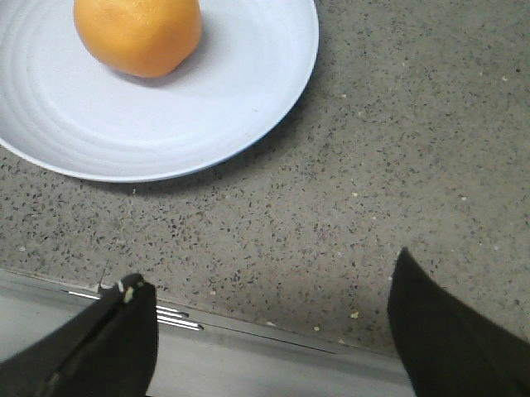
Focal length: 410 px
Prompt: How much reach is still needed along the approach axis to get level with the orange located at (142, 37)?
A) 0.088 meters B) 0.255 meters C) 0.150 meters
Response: C

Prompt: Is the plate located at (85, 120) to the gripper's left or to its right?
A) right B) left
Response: B

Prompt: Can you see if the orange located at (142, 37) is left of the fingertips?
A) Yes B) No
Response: A

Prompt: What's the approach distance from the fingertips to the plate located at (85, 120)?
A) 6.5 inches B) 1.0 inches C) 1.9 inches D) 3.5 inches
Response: A

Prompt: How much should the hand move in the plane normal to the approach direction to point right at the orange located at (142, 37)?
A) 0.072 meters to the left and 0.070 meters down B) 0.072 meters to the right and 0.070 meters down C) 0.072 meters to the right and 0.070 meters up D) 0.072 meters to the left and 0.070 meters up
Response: D

